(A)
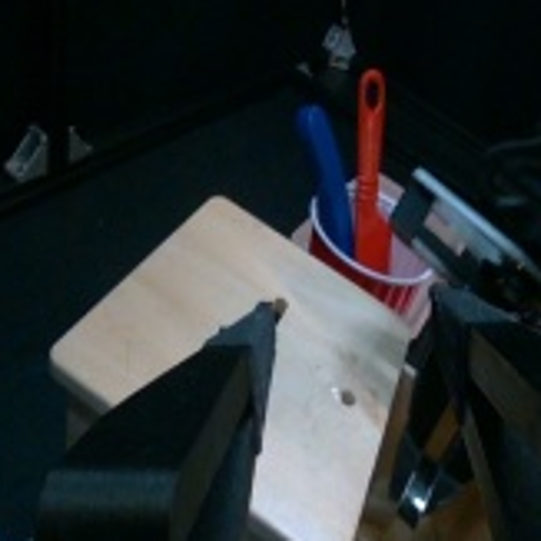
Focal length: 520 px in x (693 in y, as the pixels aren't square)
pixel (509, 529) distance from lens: 10.2 centimeters
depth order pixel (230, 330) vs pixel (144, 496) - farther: pixel (230, 330)
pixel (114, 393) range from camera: 24.4 centimeters
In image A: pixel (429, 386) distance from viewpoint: 28.9 centimeters
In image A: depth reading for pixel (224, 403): 9.9 centimeters
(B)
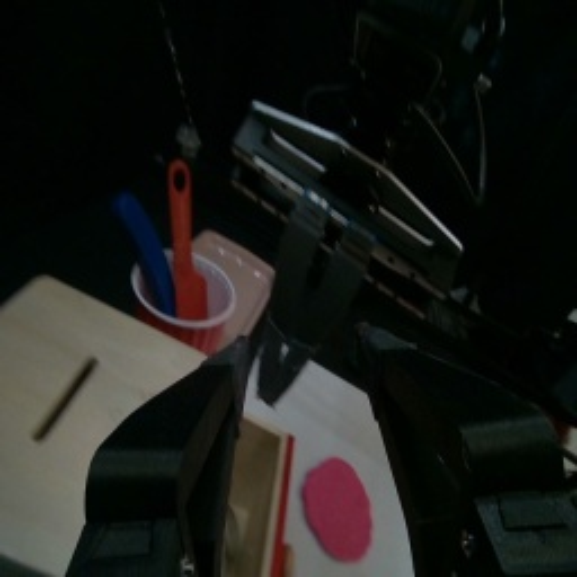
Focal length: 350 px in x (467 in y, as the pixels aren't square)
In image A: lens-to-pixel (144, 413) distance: 9.2 centimeters
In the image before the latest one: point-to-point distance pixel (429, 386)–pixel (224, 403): 21.6 centimeters
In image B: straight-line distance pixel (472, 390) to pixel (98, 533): 8.7 centimeters
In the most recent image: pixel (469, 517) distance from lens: 7.1 centimeters
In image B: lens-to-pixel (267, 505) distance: 25.0 centimeters
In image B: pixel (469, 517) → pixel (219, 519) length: 6.7 centimeters
